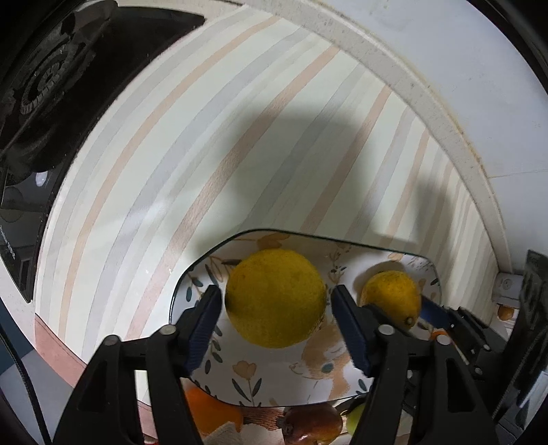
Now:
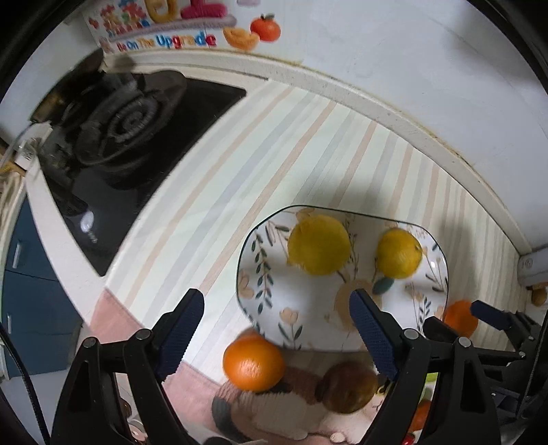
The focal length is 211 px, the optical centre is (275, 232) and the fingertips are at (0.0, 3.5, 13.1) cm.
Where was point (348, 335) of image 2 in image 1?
[316, 384]
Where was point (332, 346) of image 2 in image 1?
[297, 400]
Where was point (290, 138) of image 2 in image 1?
[263, 91]
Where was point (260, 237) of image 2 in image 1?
[198, 281]
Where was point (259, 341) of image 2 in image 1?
[210, 401]
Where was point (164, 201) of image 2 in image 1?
[70, 200]
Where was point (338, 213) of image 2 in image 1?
[318, 241]
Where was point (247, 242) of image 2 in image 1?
[179, 288]
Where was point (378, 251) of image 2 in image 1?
[369, 300]
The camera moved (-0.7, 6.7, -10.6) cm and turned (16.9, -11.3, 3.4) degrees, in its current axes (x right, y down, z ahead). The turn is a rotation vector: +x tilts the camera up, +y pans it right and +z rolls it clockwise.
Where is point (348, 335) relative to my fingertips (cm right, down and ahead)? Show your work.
In image 1: (316, 384)
Lens distortion: too large to triangulate
Depth ≈ 21.0 cm
Right of the camera ≈ 8.3 cm
Down from the camera ≈ 11.8 cm
Offset = (right, down, depth) - fingertips = (8.3, 11.8, 21.0) - (0.0, 3.5, 13.1) = (8.3, 8.3, 7.9) cm
If I closed now, would that point be between the fingertips? no
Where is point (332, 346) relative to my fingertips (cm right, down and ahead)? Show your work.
In image 1: (297, 400)
Lens distortion: too large to triangulate
Depth ≈ 19.8 cm
Right of the camera ≈ 6.1 cm
Down from the camera ≈ 12.3 cm
Offset = (right, down, depth) - fingertips = (6.1, 12.3, 19.8) - (0.0, 3.5, 13.1) = (6.1, 8.8, 6.7) cm
If I closed now, would that point be between the fingertips? no
